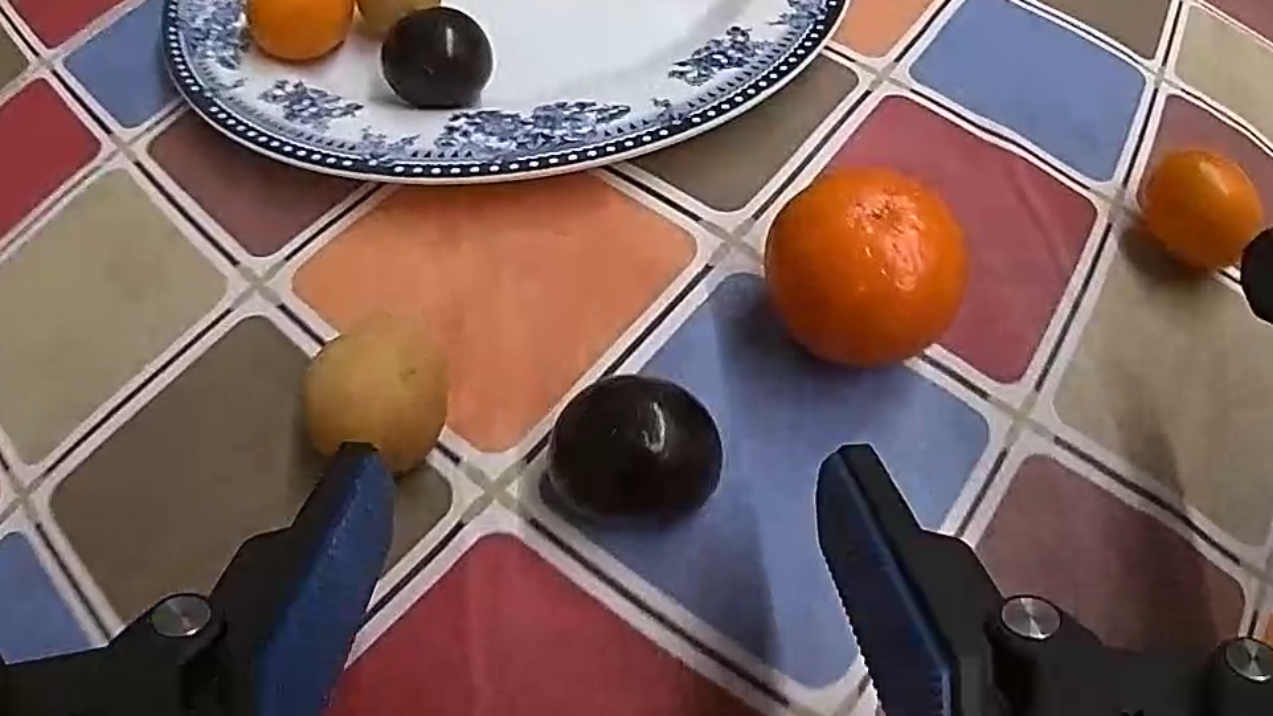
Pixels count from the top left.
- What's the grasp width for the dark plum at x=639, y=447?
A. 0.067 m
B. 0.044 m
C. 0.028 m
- C.
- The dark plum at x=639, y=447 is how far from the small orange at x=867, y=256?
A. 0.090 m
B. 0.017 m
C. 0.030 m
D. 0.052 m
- D.
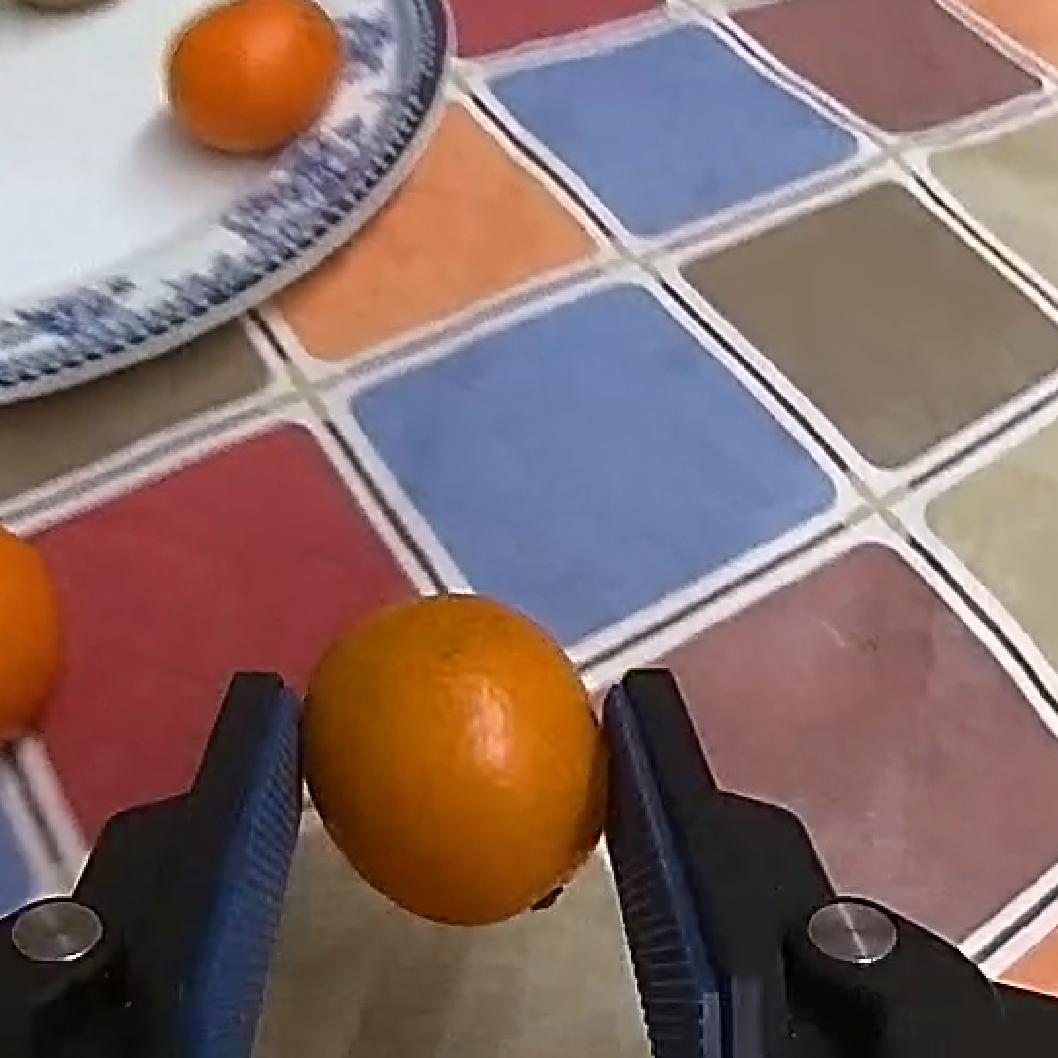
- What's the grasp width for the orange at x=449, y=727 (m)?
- 0.027 m
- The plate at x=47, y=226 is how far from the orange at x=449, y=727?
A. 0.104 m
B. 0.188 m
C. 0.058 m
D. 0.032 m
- B.
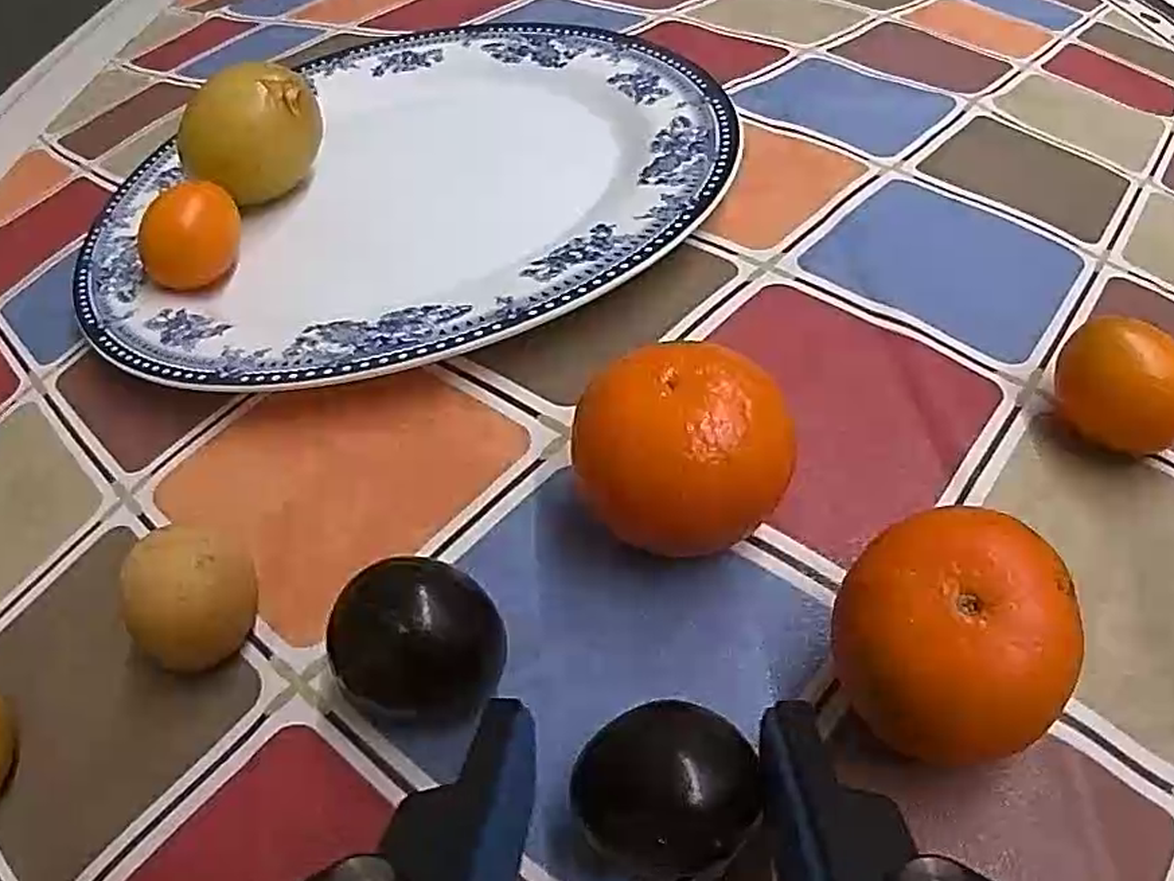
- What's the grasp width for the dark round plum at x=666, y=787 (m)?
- 0.026 m
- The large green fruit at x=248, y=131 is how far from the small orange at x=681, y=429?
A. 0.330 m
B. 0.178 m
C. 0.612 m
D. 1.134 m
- B.
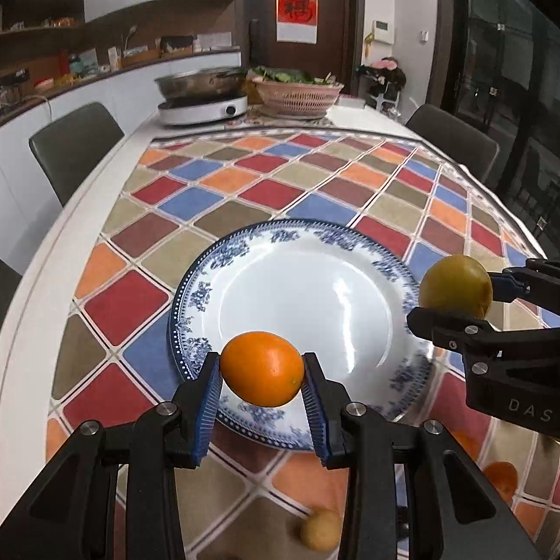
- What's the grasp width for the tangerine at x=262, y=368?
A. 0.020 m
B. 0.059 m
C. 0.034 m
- C.
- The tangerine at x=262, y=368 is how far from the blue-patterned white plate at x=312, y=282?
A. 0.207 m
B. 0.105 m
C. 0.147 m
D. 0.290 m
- C.
